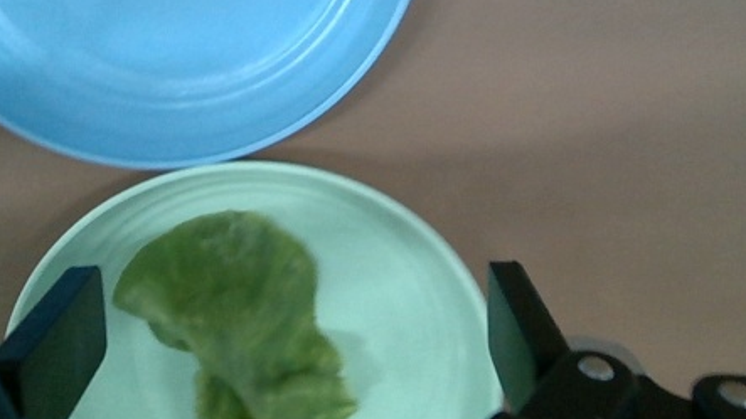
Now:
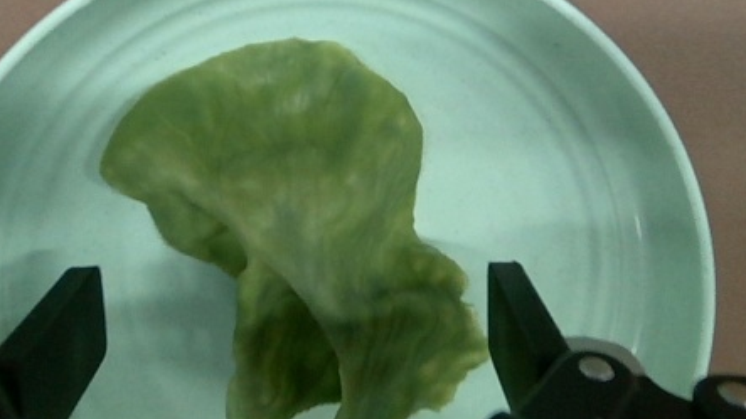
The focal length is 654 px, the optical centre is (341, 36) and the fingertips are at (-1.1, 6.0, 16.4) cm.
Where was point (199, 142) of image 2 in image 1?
[169, 290]
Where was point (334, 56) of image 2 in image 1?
[255, 221]
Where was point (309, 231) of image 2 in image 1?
[236, 345]
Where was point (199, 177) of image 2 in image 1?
[169, 315]
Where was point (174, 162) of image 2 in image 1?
[154, 304]
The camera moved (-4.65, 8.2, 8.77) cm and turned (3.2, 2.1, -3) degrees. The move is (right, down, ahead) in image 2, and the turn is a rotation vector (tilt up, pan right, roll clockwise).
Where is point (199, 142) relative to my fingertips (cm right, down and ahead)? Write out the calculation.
Same point in image 1: (169, 290)
Lens distortion: small
With the camera's turn undone = (169, 290) rotated by (-3.2, -2.1, 3) degrees = (124, 326)
Disparity in y = 326 - 142 = 184 px
Pixels from centre = 326 - 36 = 290 px
Depth = (focal length × move down - pixels from centre × move ahead) / disparity = (654 × 8.2 - 290 × 8.77) / 184 = (5362.8 - 2543.3) / 184 = 2819.5 / 184 = 15.3 cm
Right of the camera = (x - centre x) × depth / focal length = (199 - 341) × 15.3 / 654 = -3.3 cm
Down from the camera = (y - centre y) × depth / focal length = (142 - 36) × 15.3 / 654 = 2.5 cm
Offset = (right, down, depth) - fingertips = (-3.3, 2.5, 15.3) - (-1.1, 6.0, 16.4) = (-2.2, -3.5, -1.1) cm
Would the fingertips close on that exact spot? no
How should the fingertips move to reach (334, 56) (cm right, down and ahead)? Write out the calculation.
Same point in image 1: (255, 221)
Lens distortion: small
With the camera's turn undone = (255, 221) rotated by (-3.2, -2.1, 3) degrees = (218, 257)
Disparity in y = 257 - 56 = 201 px
Pixels from centre = 257 - 36 = 221 px
Depth = (focal length × move down - pixels from centre × move ahead) / disparity = (654 × 8.2 - 221 × 8.77) / 201 = (5362.8 - 1938.17) / 201 = 3424.63 / 201 = 17.0 cm
Right of the camera = (x - centre x) × depth / focal length = (334 - 341) × 17.0 / 654 = -0.2 cm
Down from the camera = (y - centre y) × depth / focal length = (56 - 36) × 17.0 / 654 = 0.5 cm
Offset = (right, down, depth) - fingertips = (-0.2, 0.5, 17.0) - (-1.1, 6.0, 16.4) = (0.9, -5.5, 0.6) cm
Would the fingertips close on that exact spot? no
